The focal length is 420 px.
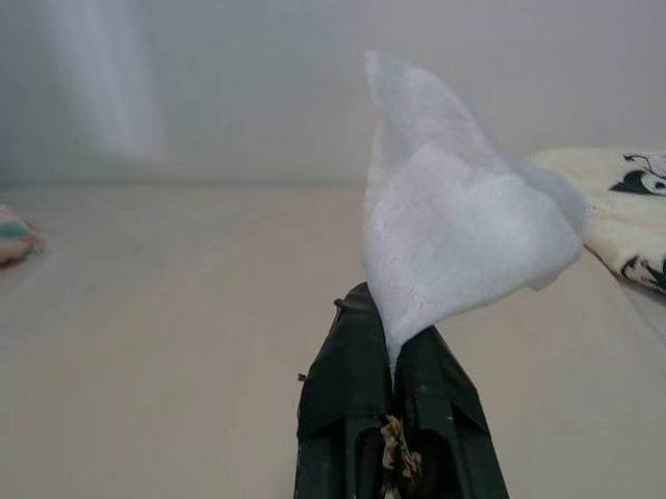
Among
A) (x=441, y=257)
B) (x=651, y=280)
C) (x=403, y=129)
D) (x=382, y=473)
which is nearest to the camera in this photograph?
(x=382, y=473)

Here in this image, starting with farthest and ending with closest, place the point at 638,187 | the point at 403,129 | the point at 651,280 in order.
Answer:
the point at 638,187
the point at 651,280
the point at 403,129

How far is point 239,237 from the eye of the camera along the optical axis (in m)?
0.777

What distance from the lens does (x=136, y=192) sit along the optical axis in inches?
37.58

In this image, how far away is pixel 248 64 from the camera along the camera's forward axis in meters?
0.875

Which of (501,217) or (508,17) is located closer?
(501,217)

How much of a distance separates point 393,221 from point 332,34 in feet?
2.774

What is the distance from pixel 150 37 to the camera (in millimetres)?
874

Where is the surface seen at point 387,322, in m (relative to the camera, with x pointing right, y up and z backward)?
(0.010, -0.014, -0.075)

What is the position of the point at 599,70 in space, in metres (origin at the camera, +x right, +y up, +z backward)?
(0.529, 0.345, -0.828)

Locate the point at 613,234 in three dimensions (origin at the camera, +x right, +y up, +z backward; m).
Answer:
(0.422, 0.016, -0.629)

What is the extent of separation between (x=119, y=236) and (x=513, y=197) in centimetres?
83.4

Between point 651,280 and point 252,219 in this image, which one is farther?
point 252,219

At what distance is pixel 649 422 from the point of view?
40.3 cm

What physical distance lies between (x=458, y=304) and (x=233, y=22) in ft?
2.999

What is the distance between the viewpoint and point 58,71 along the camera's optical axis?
0.926m

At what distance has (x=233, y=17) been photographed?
837 millimetres

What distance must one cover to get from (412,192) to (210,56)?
0.903 m

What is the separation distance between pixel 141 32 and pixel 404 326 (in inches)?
39.45

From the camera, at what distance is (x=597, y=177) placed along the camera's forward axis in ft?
2.585

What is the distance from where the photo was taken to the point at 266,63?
0.872 meters

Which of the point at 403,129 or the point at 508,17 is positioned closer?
the point at 403,129
